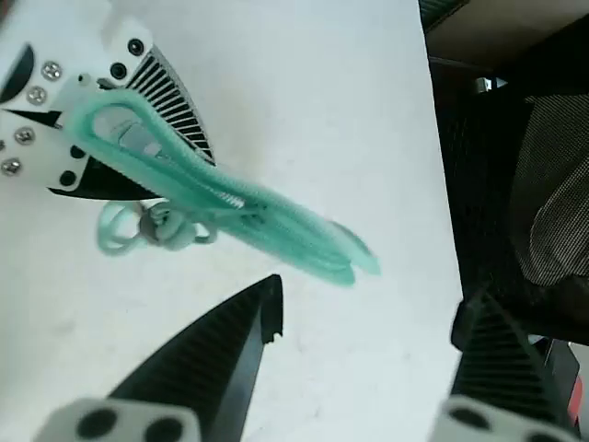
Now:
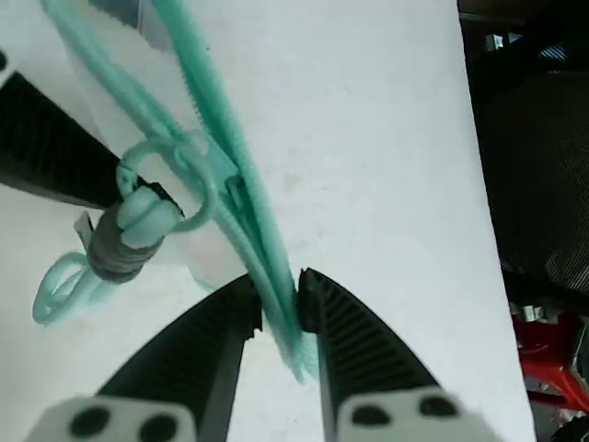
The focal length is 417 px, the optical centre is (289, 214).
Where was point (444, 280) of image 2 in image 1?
[400, 289]
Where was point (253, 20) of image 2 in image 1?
[236, 38]
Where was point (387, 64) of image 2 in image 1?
[357, 88]
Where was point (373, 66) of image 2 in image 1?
[344, 88]
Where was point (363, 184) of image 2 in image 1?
[331, 196]
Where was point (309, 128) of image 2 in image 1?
[283, 140]
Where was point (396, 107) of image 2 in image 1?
[363, 127]
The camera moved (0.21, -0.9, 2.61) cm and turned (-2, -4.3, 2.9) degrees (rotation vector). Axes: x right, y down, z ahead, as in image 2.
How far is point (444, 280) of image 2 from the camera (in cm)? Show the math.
Same point in image 1: (400, 289)
Lens distortion: small
Without the rotation = (400, 289) rotated by (2, 4.3, -2.9) degrees = (437, 269)
Disparity in y = 269 - 280 = -11 px
Pixels from centre = 269 - 214 = 55 px
Depth = (focal length × move down - pixels from centre × move ahead) / disparity = (417 × (-0.9) - 55 × 2.61) / (-11) = (-375.3 - 143.55) / (-11) = -518.85 / (-11) = 47.2 cm
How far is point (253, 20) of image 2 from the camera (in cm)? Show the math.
Same point in image 1: (236, 38)
Lens distortion: small
Without the rotation = (236, 38) rotated by (2, 4.3, -2.9) degrees = (258, 24)
Disparity in x = 258 - 253 = 5 px, too small to triangulate
Depth by eye ≈ 37.5 cm
